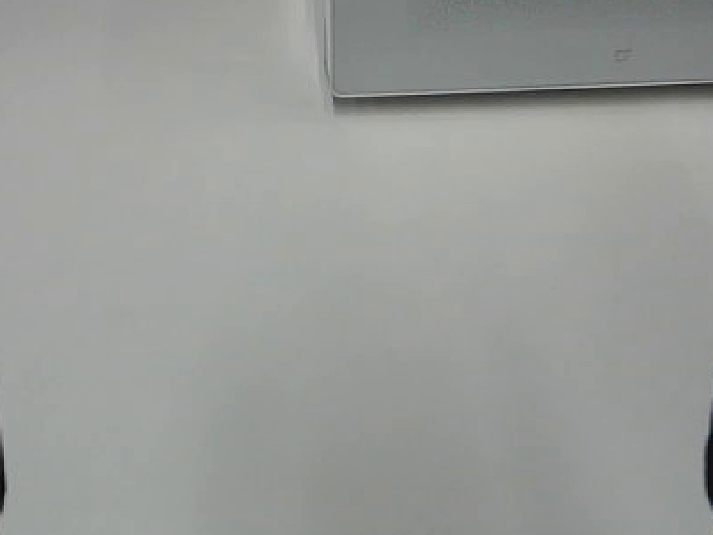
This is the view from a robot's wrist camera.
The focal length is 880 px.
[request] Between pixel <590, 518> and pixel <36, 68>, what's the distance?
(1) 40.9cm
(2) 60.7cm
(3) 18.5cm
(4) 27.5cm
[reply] 1
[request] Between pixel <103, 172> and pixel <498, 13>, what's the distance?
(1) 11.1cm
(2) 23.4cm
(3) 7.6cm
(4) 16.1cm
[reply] 2
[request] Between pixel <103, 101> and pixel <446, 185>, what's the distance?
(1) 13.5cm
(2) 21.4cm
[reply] 2
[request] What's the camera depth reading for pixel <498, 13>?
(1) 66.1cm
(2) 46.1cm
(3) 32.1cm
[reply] 2
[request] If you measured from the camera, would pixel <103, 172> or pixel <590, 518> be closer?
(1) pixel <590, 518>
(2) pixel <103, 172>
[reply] 1
